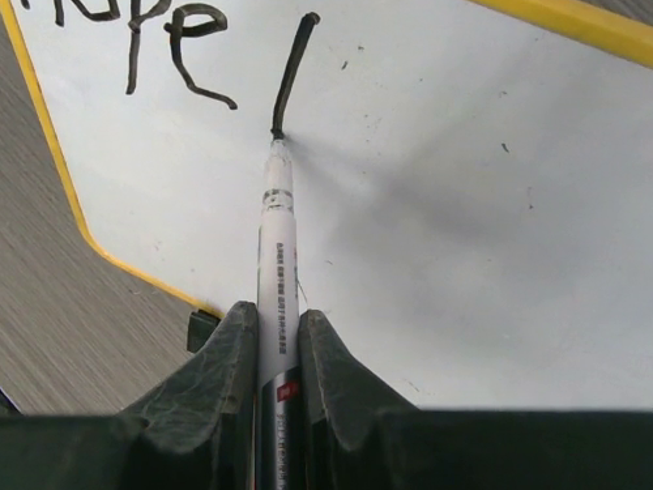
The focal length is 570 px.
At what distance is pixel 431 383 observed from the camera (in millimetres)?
265

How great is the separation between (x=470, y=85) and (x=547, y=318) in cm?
9.5

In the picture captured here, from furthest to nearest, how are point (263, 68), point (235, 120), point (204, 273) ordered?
1. point (204, 273)
2. point (235, 120)
3. point (263, 68)

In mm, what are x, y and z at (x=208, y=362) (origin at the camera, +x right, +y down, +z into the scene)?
(-22, 21, 101)

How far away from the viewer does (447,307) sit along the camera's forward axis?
0.216 m

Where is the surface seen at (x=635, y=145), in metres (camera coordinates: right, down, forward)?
(0.073, -0.023, 0.137)

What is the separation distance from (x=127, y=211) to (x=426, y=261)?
14.2 cm

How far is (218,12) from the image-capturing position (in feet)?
0.501

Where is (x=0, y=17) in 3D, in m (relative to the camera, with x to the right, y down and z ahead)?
(-0.194, -0.135, 0.323)

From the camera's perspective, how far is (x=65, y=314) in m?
0.334

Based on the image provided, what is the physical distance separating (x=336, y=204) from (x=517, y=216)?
5.9cm

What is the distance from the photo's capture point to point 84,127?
222mm

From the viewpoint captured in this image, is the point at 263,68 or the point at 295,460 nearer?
the point at 295,460

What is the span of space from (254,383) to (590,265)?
0.367 ft

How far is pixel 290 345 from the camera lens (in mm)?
124

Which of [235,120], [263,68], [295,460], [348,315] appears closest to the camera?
[295,460]

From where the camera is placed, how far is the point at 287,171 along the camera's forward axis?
163 millimetres

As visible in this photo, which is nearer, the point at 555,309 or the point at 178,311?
the point at 555,309

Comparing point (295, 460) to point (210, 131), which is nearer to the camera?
point (295, 460)

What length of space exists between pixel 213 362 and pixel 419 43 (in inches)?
3.51

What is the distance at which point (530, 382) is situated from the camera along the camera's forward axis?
0.232 meters

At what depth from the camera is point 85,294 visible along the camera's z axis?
1.085 ft

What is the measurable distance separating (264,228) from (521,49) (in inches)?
2.91
